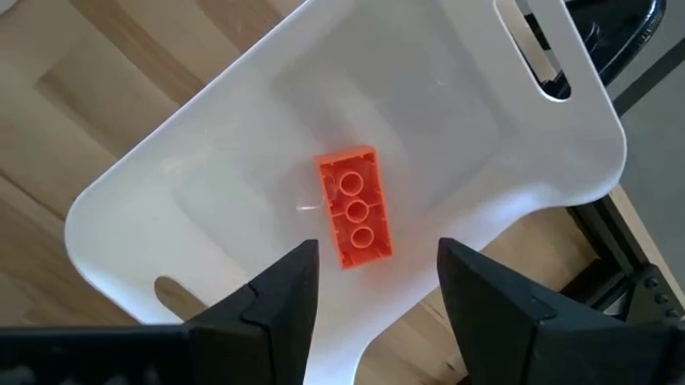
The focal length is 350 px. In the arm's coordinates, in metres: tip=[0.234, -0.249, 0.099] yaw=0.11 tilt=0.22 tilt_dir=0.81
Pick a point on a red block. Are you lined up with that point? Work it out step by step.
Red block: at (355, 206)
Where the gripper would land: (343, 194)
Error right in the image ≈ 0.008 m
Error up in the image ≈ -0.008 m
Image right, in the arm's axes = (cos(yaw), sin(yaw)) = (cos(0.11), sin(0.11)) = (0.994, 0.110)
Image up, in the arm's axes = (-sin(yaw), cos(yaw)) = (-0.110, 0.994)
Move = error right × image right + error up × image up = 0.008 × (0.994, 0.110) + (-0.008) × (-0.110, 0.994) = (0.009, -0.007) m
New position = tip + move = (0.234, -0.249) + (0.009, -0.007) = (0.243, -0.256) m
Distance to move = √(0.009² + (-0.007)²) = 0.011 m
Lined up (within 0.02 m)? 0.011 < 0.02, so yes
